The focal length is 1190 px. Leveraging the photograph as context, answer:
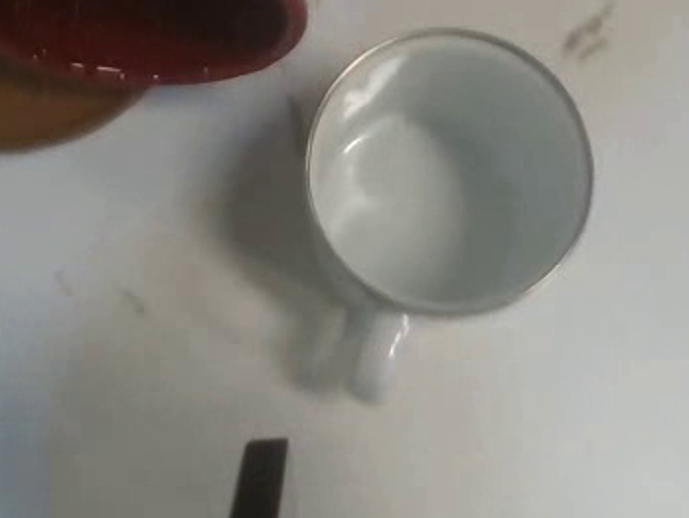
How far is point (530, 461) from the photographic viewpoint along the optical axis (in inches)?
16.51

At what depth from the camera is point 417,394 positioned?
0.42 meters

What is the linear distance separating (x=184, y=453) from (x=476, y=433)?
0.10m

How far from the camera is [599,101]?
0.44 metres

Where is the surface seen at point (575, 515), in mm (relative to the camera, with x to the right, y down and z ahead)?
(81, 90, 419)

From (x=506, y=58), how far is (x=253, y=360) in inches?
5.30

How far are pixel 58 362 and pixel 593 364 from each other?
7.36 inches

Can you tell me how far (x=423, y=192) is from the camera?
0.42 metres

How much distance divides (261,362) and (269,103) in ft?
0.30

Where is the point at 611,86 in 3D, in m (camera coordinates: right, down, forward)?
(0.097, -0.063, 0.437)

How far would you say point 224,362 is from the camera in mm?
412

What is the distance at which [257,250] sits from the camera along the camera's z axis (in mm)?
418

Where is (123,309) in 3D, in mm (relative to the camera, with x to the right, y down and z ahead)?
(-76, 17, 411)

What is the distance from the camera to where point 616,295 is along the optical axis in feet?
1.41

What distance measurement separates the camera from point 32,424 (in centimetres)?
40.4

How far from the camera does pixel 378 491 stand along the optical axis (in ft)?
1.35

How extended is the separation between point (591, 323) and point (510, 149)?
74 millimetres

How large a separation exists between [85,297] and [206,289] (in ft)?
0.14
